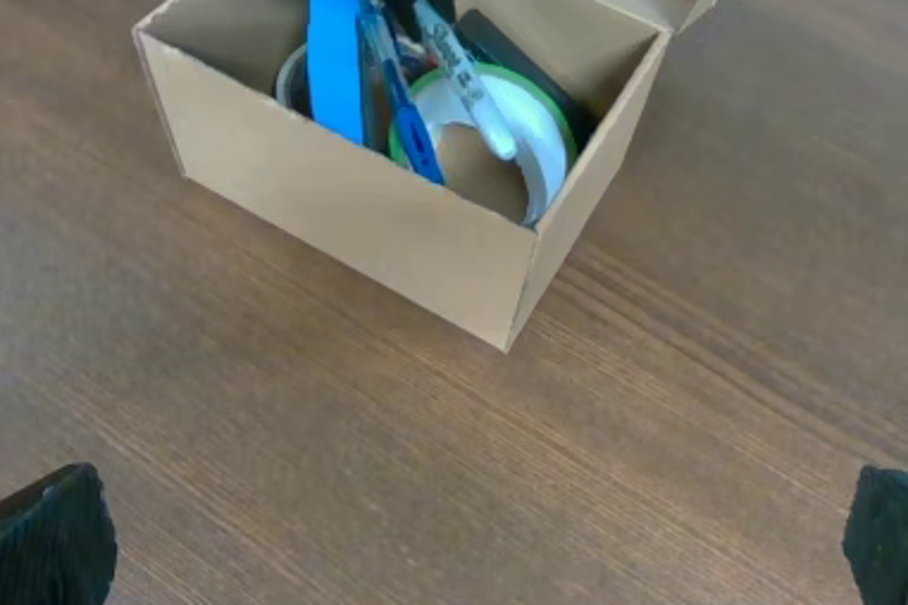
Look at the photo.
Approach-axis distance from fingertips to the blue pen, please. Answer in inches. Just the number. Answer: 10.5
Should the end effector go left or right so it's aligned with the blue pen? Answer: left
